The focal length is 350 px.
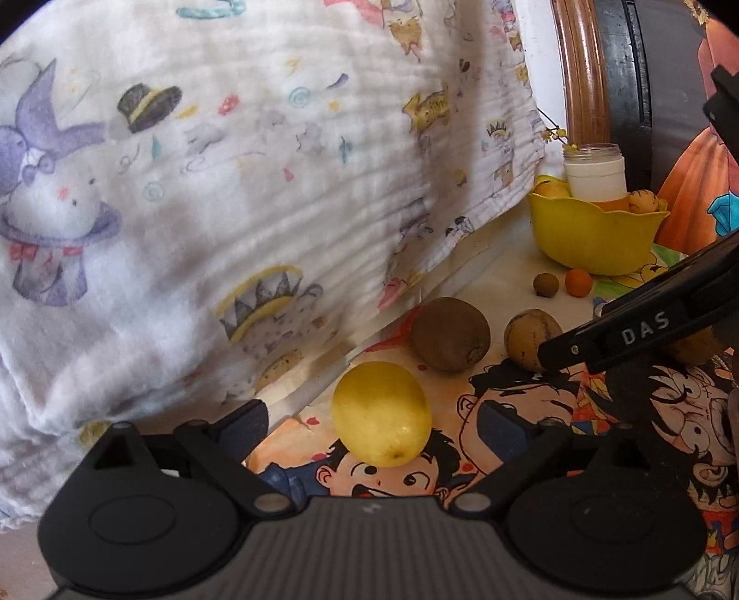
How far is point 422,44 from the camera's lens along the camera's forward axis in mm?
134

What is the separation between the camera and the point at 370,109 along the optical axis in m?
0.121

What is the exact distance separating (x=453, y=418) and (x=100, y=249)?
21.1 centimetres

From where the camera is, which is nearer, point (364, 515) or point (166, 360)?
point (364, 515)

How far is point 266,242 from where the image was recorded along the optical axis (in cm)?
10.5

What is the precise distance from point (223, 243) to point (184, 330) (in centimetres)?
2.8

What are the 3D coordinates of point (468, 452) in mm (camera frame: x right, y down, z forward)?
(57, 79, 190)

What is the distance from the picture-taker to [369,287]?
0.582 ft

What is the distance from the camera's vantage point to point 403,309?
10.43 inches

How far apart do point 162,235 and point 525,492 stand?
10.8 centimetres

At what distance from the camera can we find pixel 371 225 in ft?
0.495

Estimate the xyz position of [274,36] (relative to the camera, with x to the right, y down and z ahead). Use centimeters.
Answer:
(-3.3, -9.4, 8.1)

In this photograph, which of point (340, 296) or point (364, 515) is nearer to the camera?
point (364, 515)

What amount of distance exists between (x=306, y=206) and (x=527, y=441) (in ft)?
0.352

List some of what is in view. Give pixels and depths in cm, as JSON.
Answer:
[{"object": "lemon", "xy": [381, 413], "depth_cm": 16.8}, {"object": "blanket", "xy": [231, 185], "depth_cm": 8.9}]

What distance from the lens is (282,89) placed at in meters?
0.091

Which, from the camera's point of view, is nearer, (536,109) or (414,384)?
(414,384)

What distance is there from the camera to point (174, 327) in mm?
86
